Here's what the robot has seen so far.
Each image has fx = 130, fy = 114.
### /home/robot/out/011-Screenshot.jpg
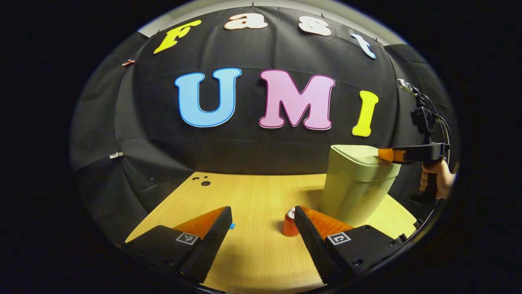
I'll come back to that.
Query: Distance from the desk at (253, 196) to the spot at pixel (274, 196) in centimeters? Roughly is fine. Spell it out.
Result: Ten centimetres
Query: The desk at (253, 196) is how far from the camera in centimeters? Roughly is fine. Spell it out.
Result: Fifty-six centimetres
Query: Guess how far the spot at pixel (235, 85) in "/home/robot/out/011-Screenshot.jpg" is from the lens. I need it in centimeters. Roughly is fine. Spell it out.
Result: Fifty-two centimetres
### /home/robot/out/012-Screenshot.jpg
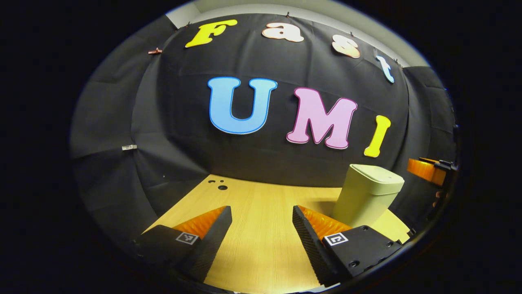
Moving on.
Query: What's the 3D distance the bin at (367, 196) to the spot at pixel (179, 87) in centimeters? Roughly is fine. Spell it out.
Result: One hundred centimetres
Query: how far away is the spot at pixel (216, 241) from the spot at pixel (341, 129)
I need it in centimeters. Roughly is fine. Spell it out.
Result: Seventy-two centimetres
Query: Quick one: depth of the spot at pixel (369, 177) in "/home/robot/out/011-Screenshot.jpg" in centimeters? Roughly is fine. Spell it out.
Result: Twenty-one centimetres
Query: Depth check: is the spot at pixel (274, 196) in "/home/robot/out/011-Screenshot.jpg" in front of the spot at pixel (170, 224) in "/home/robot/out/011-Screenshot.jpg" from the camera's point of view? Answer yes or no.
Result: No
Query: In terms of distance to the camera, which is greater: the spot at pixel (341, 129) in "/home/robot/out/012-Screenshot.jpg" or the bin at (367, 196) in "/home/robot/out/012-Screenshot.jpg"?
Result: The spot at pixel (341, 129) in "/home/robot/out/012-Screenshot.jpg"
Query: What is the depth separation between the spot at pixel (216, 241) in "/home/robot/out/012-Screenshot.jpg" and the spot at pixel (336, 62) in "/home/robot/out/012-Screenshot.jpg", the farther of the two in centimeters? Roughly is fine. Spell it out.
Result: Thirty-eight centimetres
